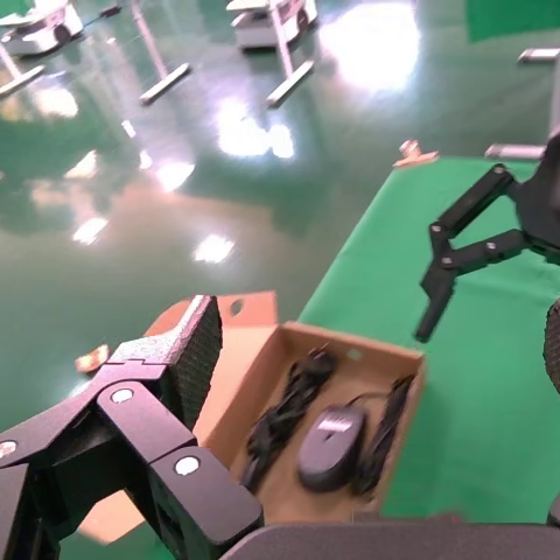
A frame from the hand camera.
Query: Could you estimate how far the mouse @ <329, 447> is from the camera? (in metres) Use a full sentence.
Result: The camera is separated from the mouse @ <329, 447> by 0.500 m.
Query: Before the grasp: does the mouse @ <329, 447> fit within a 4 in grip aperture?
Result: yes
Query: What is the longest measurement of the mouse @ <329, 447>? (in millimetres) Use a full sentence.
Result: A ruler laid along the mouse @ <329, 447> would read about 86 mm.
